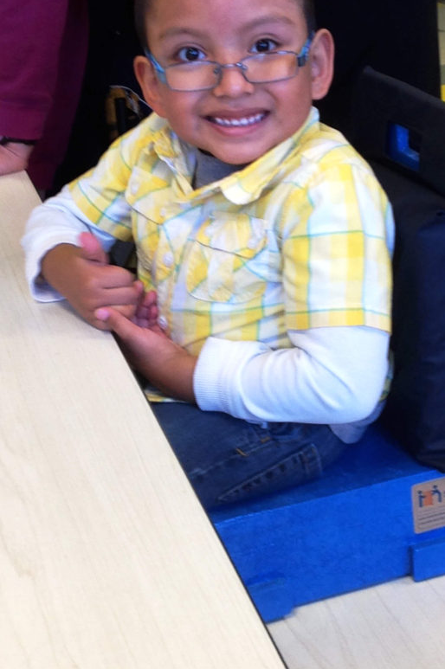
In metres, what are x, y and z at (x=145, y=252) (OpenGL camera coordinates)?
(-0.09, 0.10, -1.26)

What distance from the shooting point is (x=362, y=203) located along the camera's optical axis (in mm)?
1056

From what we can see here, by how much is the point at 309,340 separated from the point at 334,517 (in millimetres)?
226

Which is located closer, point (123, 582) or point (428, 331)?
point (123, 582)

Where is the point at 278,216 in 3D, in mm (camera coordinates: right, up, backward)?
(57, 119, -1095)

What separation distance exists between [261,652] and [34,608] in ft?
0.45

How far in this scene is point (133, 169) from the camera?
1274mm

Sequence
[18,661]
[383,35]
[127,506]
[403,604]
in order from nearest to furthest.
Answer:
[18,661], [127,506], [403,604], [383,35]

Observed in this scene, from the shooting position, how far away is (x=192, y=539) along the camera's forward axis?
0.66 m

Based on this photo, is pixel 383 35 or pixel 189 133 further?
pixel 383 35

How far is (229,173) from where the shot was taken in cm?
120

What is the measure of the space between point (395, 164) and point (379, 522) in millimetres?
403

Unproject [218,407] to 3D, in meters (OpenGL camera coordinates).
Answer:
(0.00, -0.08, -1.13)

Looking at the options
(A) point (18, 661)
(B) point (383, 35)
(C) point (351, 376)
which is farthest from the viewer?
(B) point (383, 35)

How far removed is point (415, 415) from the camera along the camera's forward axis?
1.14 m

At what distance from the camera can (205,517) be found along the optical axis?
0.68m

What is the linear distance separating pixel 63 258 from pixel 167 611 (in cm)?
56

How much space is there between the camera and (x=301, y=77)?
1.11 m

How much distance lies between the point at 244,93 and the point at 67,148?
74 cm

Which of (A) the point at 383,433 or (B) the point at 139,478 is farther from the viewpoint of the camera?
(A) the point at 383,433

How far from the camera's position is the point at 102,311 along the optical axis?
3.37ft

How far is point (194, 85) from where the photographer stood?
1114 mm

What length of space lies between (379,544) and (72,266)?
46 cm
